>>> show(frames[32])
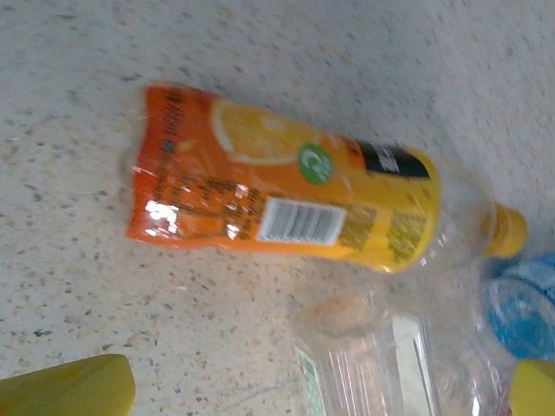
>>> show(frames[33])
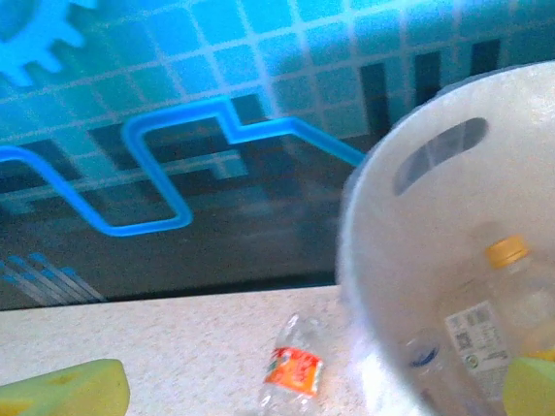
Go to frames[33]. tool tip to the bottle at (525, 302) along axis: 204 millimeters
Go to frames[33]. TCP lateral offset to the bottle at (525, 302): 188 millimeters right
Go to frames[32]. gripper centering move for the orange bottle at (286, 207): 13 millimeters left and 18 millimeters up
